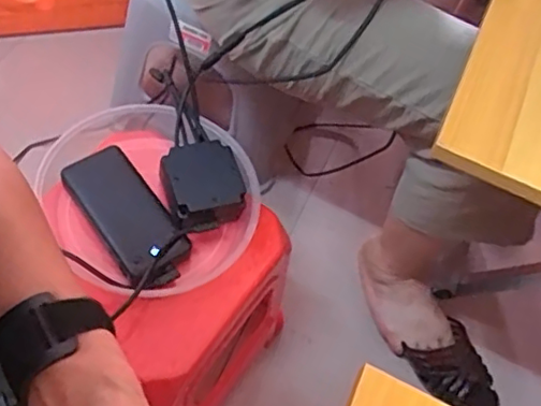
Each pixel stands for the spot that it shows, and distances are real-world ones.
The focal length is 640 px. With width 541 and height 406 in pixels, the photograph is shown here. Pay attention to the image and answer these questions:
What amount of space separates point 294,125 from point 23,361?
0.87m

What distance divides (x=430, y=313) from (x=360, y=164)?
0.839 ft

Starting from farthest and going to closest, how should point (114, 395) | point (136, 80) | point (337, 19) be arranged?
point (136, 80)
point (337, 19)
point (114, 395)

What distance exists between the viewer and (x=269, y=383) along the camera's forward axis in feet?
2.97

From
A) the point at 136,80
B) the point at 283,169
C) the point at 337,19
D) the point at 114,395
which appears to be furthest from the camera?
the point at 283,169

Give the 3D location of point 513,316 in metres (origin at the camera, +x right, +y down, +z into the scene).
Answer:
(0.367, 0.171, 1.021)

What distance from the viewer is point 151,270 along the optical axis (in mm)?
622

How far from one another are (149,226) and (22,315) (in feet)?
1.20

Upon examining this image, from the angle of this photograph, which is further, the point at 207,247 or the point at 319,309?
the point at 319,309

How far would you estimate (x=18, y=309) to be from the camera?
0.29 metres

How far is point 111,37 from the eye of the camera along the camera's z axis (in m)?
1.15

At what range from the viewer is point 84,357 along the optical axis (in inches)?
11.21

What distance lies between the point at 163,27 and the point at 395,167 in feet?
1.40

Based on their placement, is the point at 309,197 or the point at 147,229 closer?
the point at 147,229

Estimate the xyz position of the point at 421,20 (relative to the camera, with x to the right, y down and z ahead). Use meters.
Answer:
(0.150, -0.182, 0.651)

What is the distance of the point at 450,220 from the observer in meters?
0.72

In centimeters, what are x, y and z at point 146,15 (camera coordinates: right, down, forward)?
(-17.1, -25.9, 86.2)

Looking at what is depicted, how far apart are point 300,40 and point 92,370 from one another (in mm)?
471

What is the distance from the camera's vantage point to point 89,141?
104.1 cm

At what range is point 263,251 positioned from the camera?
677mm

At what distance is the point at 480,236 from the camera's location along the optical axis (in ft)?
2.37

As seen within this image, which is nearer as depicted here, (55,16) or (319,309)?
(319,309)

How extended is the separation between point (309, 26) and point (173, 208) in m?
0.23
